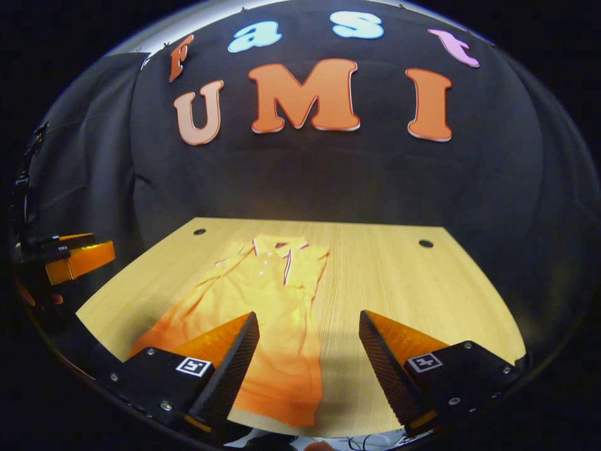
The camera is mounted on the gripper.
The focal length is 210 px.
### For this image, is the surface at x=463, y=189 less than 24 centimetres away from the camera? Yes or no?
No.

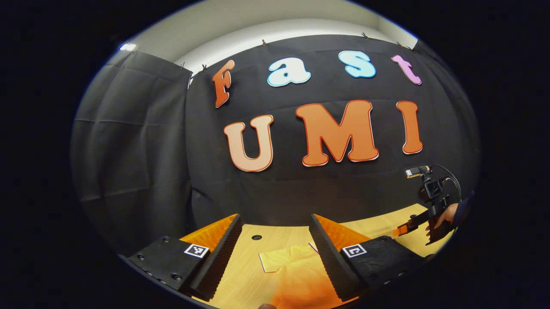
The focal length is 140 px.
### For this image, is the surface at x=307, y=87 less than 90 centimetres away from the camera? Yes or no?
Yes.

